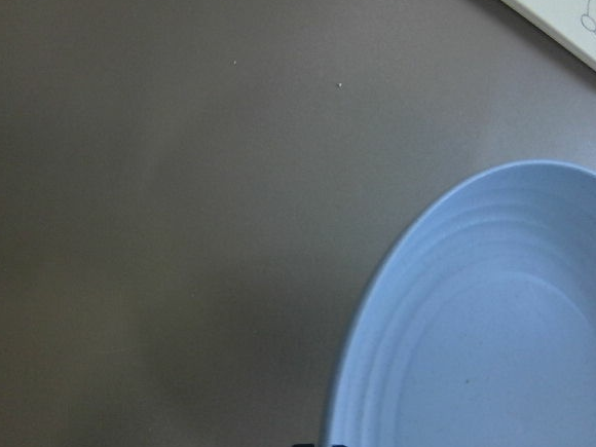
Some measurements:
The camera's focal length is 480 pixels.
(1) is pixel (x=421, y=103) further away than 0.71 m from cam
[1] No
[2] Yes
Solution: 1
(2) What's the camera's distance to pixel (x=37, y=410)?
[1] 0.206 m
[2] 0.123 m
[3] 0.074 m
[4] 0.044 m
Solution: 1
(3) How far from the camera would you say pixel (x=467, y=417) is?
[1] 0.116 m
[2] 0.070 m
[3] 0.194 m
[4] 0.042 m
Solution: 3
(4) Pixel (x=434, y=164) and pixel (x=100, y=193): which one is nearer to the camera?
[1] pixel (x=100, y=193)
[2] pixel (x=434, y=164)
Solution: 1
